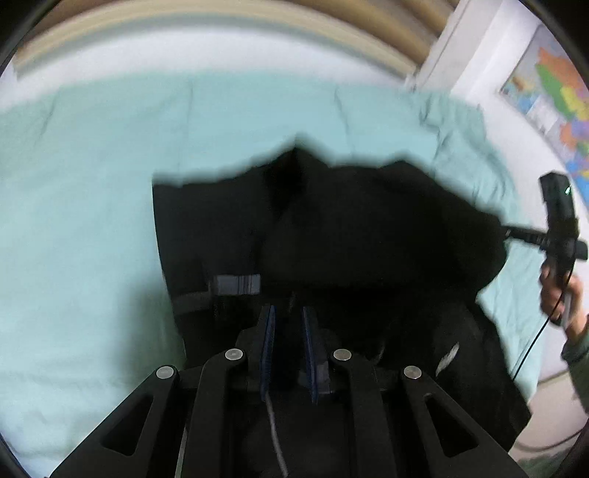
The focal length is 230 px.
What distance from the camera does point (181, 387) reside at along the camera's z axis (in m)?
0.061

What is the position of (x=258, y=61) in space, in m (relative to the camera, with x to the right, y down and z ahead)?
(-0.087, -0.520, 0.469)

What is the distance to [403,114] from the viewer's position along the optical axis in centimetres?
57.8

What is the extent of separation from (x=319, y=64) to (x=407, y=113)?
0.332 metres

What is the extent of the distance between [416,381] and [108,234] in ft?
0.983

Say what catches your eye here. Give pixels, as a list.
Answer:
- large black garment (349, 238)
- wall (520, 138)
- mint green bed cover (80, 220)

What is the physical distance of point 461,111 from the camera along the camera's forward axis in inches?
23.09

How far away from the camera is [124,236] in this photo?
21.1 cm

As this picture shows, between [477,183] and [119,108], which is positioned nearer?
[119,108]

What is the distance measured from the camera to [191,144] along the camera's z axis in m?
0.327

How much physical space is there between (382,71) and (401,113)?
0.797ft

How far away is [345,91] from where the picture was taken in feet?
1.784

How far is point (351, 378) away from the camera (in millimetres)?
64

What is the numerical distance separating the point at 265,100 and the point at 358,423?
1.794ft

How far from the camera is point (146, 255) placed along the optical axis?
8.46 inches

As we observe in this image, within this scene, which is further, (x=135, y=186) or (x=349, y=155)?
(x=349, y=155)

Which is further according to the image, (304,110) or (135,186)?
(304,110)

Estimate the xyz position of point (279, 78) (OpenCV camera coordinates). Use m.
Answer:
(-0.027, -0.444, 0.470)
